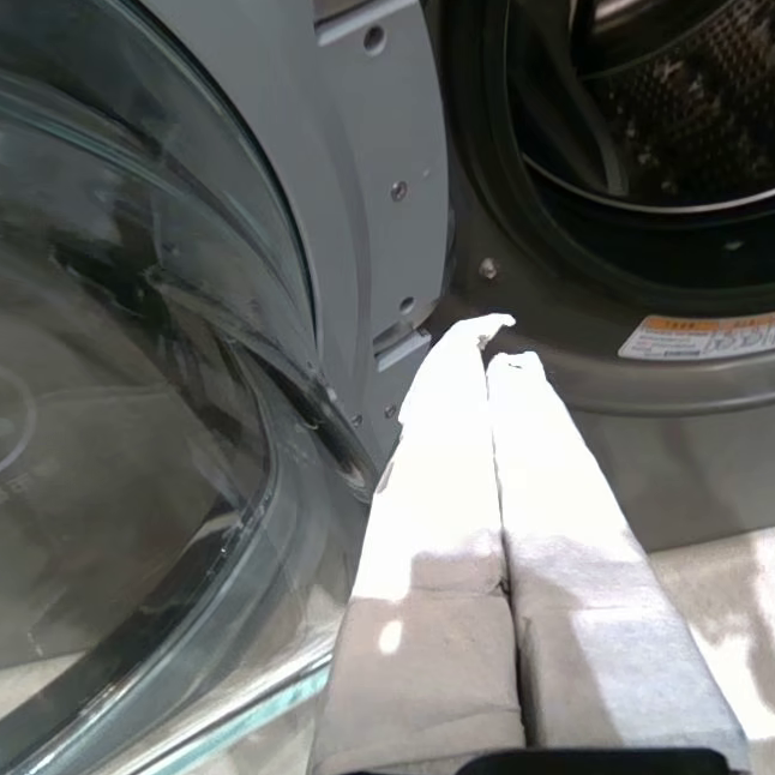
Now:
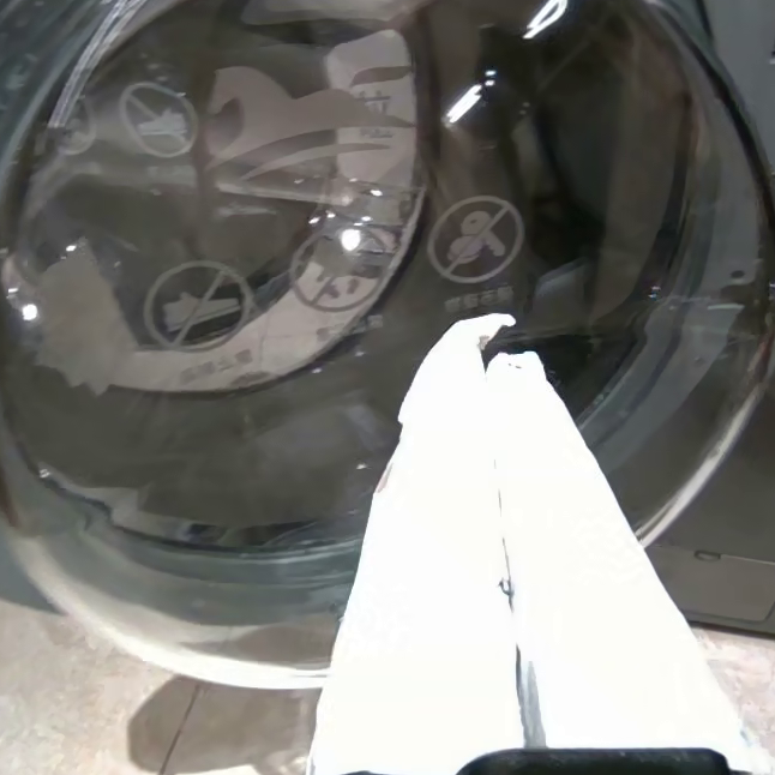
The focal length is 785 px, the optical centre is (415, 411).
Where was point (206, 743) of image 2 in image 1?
out of view
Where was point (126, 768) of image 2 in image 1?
out of view
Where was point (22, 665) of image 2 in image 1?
out of view
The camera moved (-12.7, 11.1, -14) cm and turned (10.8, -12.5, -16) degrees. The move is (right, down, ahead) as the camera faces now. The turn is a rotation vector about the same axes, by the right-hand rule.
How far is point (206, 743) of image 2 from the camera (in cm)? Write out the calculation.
Same point in image 1: out of view, so can't triangulate
Depth ~ 78.6 cm
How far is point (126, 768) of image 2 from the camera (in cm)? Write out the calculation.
Same point in image 1: out of view, so can't triangulate
Depth ~ 77.3 cm
